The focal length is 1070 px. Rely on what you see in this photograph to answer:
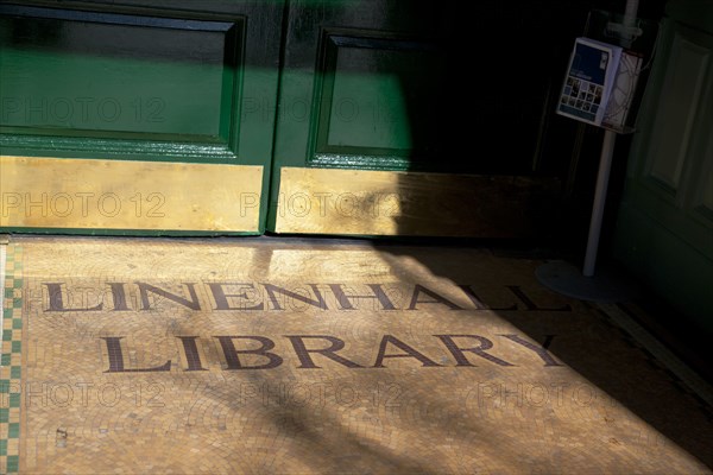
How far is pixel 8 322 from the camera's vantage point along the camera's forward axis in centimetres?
413

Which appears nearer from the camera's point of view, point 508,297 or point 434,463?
point 434,463

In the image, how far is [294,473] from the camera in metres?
3.43

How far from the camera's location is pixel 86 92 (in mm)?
4664

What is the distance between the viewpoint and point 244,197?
503 cm

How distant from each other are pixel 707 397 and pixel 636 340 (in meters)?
0.47

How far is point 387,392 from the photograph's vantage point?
156 inches

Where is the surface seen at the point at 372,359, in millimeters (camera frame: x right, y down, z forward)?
(63, 479, 4195)

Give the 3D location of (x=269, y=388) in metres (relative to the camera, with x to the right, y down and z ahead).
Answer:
(-0.32, 0.56, 3.91)

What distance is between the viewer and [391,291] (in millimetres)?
4777

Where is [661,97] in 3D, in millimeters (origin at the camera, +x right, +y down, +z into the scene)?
(1424, -652, 4980)

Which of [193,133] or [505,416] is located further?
[193,133]

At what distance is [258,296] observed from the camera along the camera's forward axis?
15.1 feet

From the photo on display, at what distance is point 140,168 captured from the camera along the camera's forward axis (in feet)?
15.9

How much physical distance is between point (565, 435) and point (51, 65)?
8.64 feet

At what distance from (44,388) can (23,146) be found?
1.39 m

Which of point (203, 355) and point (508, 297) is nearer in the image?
point (203, 355)

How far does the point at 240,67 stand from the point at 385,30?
0.68m

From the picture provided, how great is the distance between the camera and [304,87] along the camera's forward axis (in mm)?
4879

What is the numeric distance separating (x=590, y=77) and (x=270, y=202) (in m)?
1.59

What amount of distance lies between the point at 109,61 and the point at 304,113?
2.97 ft
